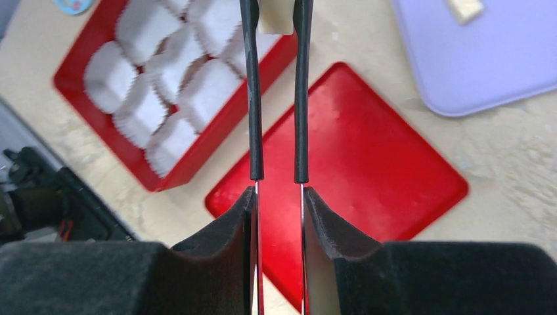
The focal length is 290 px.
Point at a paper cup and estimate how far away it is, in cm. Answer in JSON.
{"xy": [111, 73], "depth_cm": 39.0}
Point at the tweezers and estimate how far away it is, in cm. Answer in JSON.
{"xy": [256, 161], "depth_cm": 12.9}
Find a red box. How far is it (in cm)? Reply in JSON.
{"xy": [97, 33], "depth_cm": 34.5}
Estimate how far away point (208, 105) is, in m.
0.347
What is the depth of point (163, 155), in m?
0.380
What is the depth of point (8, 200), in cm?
34.5
